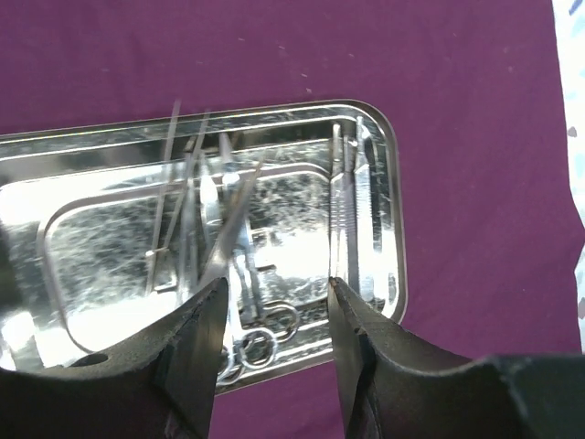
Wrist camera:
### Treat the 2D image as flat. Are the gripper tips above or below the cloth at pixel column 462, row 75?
Below.

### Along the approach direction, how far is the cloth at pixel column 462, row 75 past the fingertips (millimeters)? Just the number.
158

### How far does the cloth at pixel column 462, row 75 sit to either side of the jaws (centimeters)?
right 12.3

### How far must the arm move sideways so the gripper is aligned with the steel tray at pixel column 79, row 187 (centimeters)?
left 10.8

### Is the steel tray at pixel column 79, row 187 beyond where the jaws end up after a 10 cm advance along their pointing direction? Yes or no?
No.

